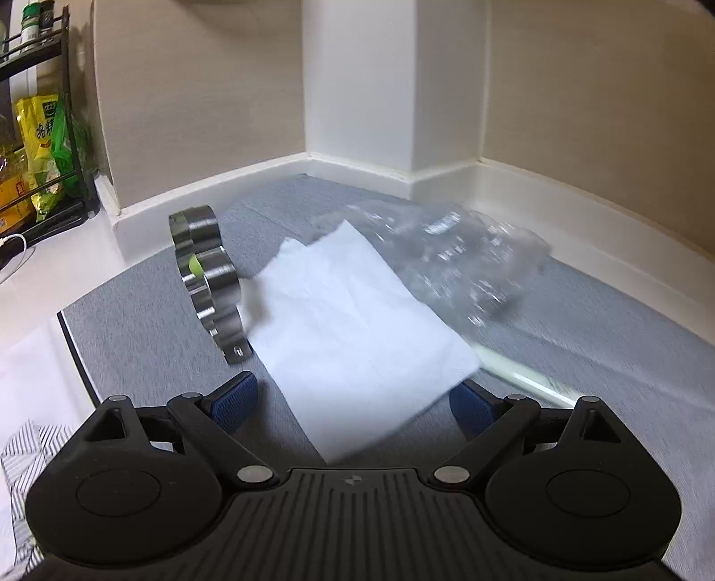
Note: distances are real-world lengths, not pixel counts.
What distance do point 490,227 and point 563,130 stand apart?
0.210 m

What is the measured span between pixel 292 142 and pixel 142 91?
187 millimetres

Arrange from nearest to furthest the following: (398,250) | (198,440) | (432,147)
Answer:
(198,440) < (398,250) < (432,147)

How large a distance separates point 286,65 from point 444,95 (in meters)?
0.176

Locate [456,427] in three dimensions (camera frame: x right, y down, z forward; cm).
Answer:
(4.0, 5.1, 12.0)

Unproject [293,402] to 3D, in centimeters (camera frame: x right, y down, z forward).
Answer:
(-2.5, 4.4, 13.4)

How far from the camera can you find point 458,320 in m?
0.180

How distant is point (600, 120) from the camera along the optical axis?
0.245 m

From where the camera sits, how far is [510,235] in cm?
20.7

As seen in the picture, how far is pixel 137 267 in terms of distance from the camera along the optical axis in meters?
0.236

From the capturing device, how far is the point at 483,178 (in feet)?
1.212

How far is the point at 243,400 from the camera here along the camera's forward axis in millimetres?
116

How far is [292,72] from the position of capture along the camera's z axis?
310mm

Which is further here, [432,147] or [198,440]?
[432,147]

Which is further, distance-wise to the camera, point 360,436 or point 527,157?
point 527,157

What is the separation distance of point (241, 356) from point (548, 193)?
1.160ft

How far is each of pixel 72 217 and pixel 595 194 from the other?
2.464ft

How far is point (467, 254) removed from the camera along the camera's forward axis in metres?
0.203

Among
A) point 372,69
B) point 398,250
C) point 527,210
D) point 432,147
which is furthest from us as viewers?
point 527,210

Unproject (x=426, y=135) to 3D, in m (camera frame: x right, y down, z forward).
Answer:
(0.070, -0.158, 0.291)

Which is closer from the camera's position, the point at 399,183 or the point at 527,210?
the point at 399,183

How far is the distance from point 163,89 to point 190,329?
0.229 metres

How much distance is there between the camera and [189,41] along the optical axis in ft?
0.709
